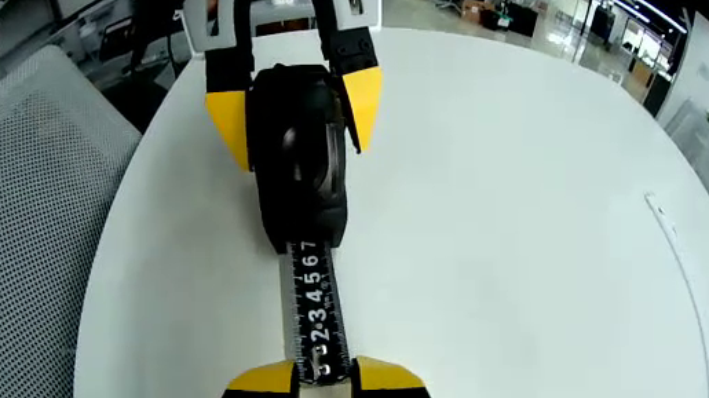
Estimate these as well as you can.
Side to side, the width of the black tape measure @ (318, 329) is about 2.2 cm.
